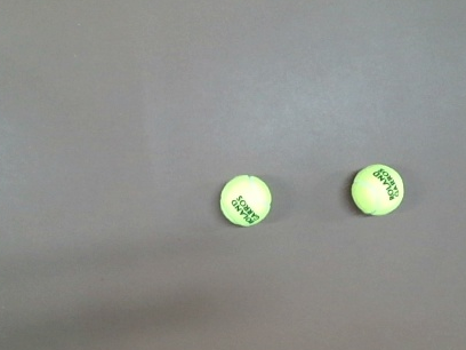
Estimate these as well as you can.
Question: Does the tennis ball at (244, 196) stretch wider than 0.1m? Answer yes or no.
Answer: No.

